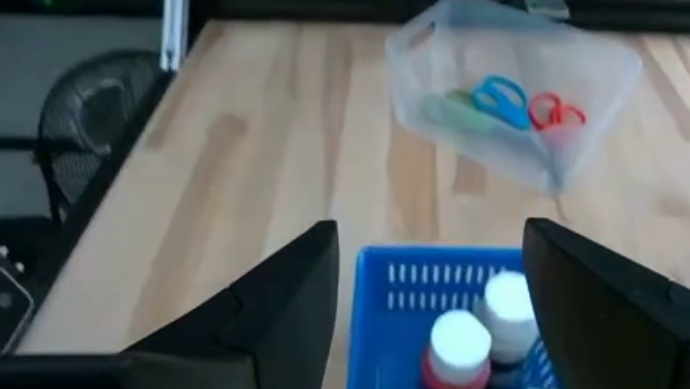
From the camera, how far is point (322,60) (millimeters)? 572 millimeters.
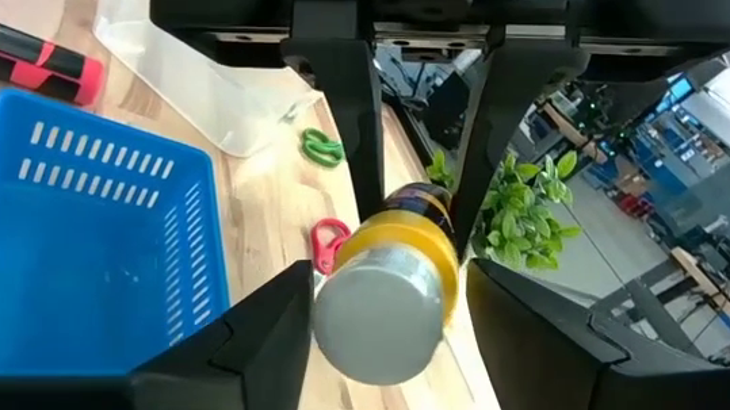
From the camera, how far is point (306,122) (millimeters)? 540 millimeters.
